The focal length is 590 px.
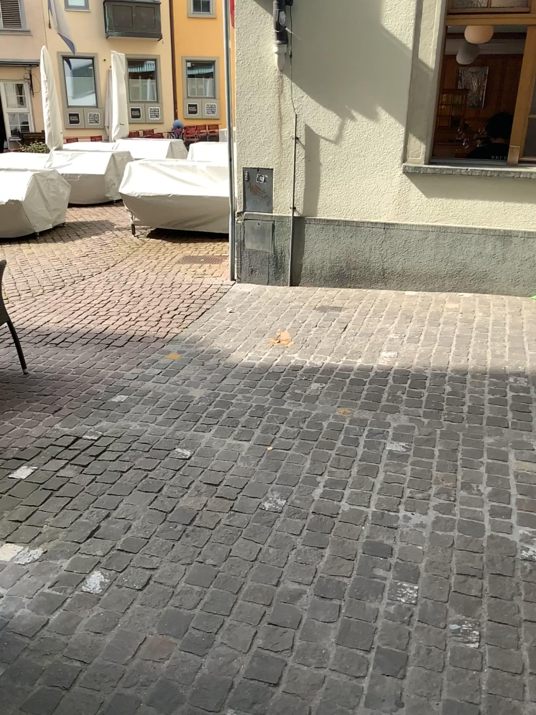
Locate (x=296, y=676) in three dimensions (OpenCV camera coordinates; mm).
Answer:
(86, 962, 1748)

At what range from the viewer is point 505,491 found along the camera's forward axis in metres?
2.63

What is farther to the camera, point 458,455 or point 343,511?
point 458,455

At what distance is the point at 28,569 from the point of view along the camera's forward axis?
7.12 ft

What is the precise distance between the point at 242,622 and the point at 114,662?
1.36ft

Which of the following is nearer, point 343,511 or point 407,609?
point 407,609

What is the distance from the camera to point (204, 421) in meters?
3.36

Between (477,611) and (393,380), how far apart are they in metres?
1.96

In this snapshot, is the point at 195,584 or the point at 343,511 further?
the point at 343,511

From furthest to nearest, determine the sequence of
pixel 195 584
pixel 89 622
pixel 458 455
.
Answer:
pixel 458 455 → pixel 195 584 → pixel 89 622

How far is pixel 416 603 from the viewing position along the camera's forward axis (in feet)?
6.63

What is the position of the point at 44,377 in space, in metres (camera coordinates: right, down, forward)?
(-1.54, 0.19, 4.10)

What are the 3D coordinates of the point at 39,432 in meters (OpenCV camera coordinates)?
(-1.27, 0.46, 3.31)

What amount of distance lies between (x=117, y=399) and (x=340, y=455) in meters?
1.49

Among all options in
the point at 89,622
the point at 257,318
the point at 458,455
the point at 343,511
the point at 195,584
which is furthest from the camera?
the point at 257,318

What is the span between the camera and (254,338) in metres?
4.57

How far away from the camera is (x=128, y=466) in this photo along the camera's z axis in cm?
292

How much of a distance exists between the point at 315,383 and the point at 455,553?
5.58 feet

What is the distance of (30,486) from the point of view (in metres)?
2.77

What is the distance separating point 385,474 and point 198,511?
0.90 m

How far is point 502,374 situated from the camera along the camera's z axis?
3.86m

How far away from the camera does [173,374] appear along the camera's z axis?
158 inches

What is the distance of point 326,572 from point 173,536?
2.07 ft
